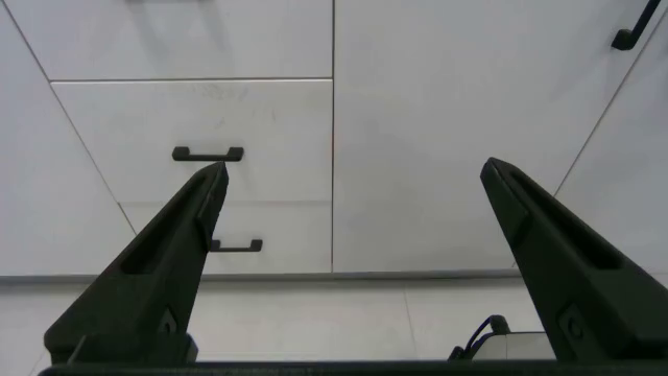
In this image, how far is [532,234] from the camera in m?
0.102

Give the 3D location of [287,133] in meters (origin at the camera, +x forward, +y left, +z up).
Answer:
(0.499, 0.063, 0.087)

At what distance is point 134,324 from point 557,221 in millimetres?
111

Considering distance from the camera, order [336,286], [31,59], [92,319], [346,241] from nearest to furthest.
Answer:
[92,319] → [31,59] → [346,241] → [336,286]

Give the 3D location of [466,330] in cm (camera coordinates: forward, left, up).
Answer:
(74.3, -29.6, -30.1)

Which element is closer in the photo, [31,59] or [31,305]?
[31,59]

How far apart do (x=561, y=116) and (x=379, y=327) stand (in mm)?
530

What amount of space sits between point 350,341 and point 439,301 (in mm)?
228

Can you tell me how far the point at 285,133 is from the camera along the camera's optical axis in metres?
0.499

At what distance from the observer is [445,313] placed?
76.8 cm

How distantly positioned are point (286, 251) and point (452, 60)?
442mm

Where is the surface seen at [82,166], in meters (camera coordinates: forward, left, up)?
(0.538, 0.391, 0.041)

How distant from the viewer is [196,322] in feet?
2.446

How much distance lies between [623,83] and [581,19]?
0.427ft

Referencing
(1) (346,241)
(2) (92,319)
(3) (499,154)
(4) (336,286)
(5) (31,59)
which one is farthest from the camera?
(4) (336,286)

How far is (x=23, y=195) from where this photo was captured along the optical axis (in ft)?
1.886

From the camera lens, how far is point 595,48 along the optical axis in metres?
0.435

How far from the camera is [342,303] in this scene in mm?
779

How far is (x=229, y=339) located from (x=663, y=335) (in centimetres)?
76.8

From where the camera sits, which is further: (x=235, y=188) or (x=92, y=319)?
(x=235, y=188)

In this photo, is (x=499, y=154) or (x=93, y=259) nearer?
(x=499, y=154)

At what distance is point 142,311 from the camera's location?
0.072 m

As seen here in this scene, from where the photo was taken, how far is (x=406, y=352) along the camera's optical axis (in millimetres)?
714
